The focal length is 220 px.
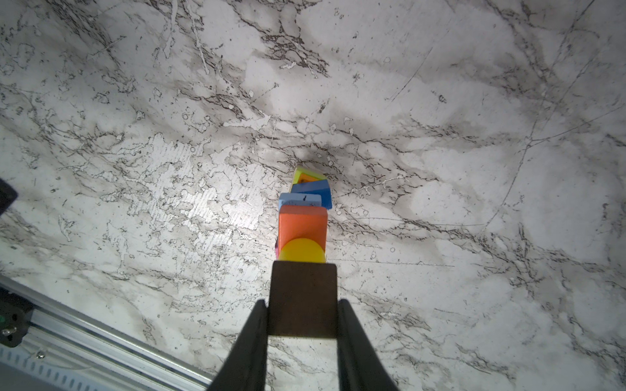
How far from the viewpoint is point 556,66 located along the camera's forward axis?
0.20m

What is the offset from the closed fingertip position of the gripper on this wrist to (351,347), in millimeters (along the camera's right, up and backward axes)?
(16, 3, 25)

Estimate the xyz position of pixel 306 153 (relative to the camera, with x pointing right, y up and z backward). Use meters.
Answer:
(0.002, 0.034, -0.226)

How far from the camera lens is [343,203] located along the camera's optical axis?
23.8 cm

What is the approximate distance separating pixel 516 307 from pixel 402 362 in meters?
0.15

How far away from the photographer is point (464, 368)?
287mm

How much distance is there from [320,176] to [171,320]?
10.34 inches

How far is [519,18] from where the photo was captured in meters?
0.19

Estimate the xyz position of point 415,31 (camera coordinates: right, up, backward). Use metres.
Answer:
(0.101, 0.132, -0.197)

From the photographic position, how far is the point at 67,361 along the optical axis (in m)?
0.30

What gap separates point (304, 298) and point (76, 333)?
0.39 m

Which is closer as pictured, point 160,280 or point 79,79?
point 79,79

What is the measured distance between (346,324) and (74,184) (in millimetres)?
317

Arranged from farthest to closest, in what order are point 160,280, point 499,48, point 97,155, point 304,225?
point 160,280, point 97,155, point 499,48, point 304,225

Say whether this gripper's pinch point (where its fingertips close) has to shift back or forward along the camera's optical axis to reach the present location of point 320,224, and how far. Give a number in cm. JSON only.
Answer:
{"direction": "forward", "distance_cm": 3.8}

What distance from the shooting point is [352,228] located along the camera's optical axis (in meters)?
0.24

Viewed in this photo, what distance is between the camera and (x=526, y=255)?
0.809 ft

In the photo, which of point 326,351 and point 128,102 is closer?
point 128,102

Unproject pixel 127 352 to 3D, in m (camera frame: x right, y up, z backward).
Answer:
(-0.240, -0.209, -0.297)

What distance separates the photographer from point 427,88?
20.8cm

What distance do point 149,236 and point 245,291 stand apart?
12.7 centimetres

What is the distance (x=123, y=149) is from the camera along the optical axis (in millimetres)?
230

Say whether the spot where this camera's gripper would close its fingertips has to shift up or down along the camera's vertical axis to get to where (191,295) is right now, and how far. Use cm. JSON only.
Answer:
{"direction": "down", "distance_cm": 7.4}

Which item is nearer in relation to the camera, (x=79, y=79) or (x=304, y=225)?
(x=304, y=225)

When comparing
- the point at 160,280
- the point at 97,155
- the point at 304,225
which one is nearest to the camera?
the point at 304,225

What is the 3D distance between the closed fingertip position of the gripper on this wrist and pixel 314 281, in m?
0.01

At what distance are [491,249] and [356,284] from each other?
0.15 meters
